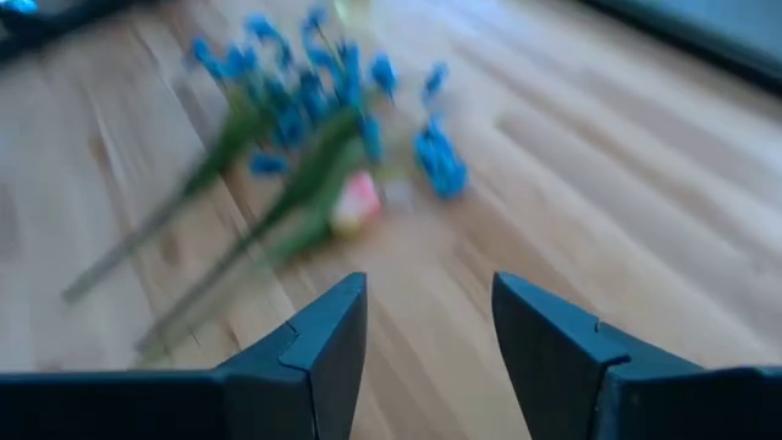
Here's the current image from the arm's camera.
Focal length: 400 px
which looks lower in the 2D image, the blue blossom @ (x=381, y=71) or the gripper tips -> the gripper tips
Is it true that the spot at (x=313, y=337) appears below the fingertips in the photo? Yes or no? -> yes
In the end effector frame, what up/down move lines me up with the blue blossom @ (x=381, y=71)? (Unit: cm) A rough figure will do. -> up: 6 cm
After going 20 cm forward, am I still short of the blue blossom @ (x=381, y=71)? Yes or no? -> yes
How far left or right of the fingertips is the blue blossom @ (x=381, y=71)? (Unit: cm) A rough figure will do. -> left: 3 cm
